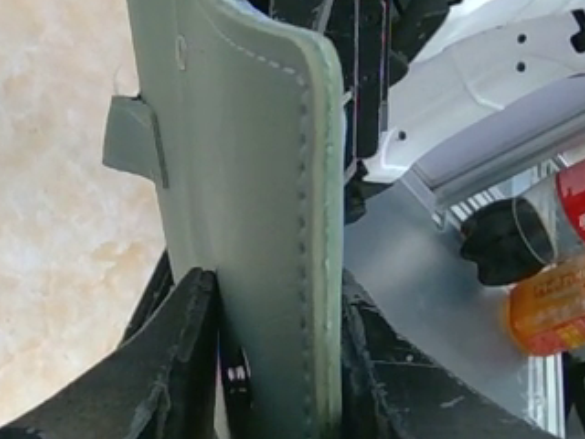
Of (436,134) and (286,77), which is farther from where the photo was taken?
(436,134)

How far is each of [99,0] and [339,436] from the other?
0.668 meters

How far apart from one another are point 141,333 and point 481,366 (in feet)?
2.925

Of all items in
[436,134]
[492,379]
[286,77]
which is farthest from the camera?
[492,379]

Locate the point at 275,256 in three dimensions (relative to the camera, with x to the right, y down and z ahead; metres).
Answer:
(-0.002, 0.005, 0.106)

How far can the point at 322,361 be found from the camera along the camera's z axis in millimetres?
101

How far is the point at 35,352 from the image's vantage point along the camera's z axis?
518 millimetres

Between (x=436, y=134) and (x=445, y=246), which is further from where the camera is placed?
(x=445, y=246)

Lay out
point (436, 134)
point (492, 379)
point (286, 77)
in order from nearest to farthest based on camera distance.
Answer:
point (286, 77) < point (436, 134) < point (492, 379)

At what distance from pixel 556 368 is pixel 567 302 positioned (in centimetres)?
15.3

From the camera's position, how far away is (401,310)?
867 mm

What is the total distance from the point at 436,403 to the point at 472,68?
50.6 centimetres

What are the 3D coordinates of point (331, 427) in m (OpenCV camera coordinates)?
(0.005, 0.026, 0.102)

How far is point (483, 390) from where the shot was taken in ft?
3.060

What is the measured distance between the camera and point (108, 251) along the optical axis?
599 millimetres

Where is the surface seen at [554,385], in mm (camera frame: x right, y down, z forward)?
(351, 221, 1078)

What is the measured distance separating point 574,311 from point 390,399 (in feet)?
3.131

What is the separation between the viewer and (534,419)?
99.6 cm

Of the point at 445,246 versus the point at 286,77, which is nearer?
the point at 286,77

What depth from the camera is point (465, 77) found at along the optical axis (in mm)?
568

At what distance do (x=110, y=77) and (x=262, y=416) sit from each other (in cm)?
59.9

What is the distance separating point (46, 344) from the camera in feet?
1.728

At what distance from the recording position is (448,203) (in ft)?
3.399
